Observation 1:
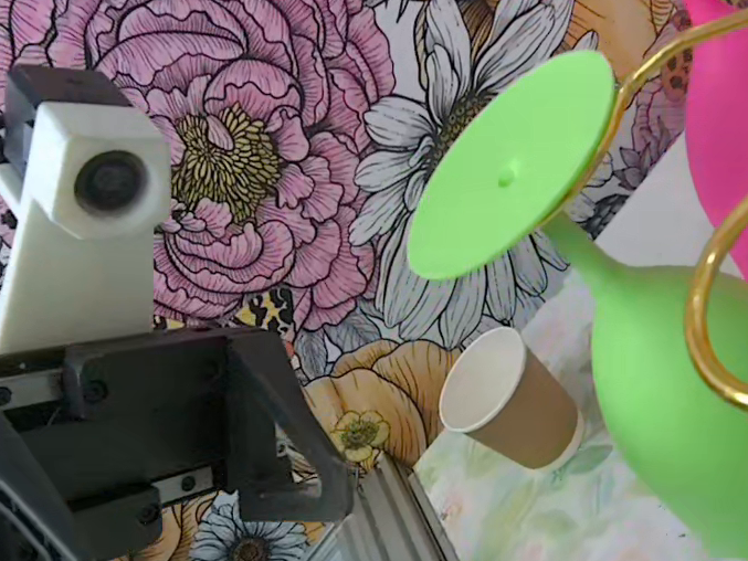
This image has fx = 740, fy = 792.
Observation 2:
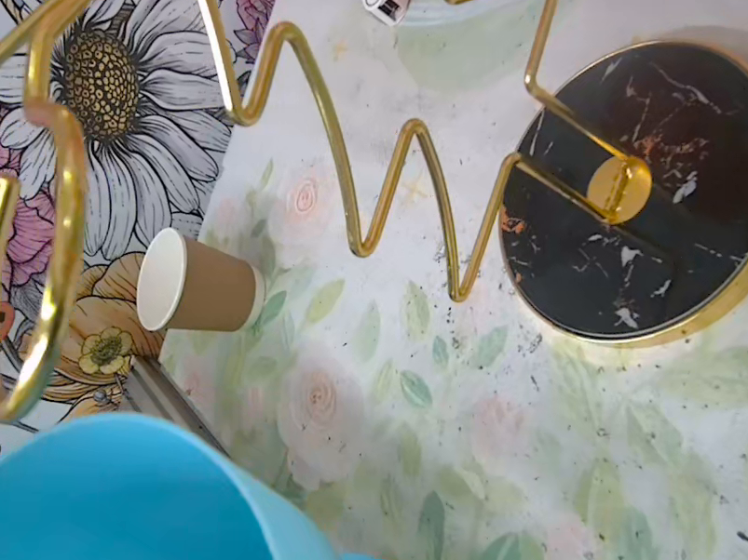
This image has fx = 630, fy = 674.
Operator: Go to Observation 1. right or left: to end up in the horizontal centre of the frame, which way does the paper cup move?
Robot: Left.
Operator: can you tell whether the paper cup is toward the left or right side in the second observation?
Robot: Left.
